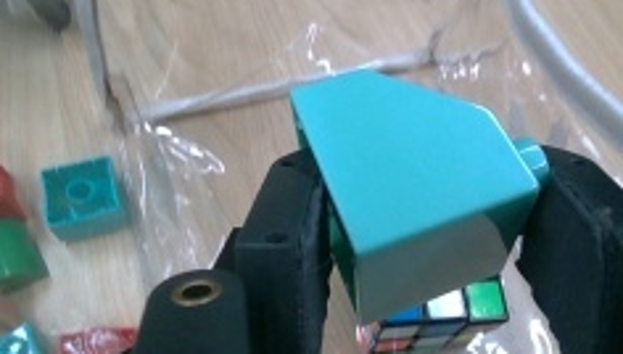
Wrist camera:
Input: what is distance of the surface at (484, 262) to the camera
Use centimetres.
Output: Around 9.6 cm.
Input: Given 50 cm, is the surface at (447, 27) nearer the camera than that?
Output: Yes
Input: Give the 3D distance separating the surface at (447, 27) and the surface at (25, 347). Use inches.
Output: Looks like 11.8 in.
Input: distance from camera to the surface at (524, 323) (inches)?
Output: 11.4 in from the camera.
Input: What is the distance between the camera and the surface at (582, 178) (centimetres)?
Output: Estimated at 8.3 cm.
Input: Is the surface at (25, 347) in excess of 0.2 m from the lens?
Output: Yes
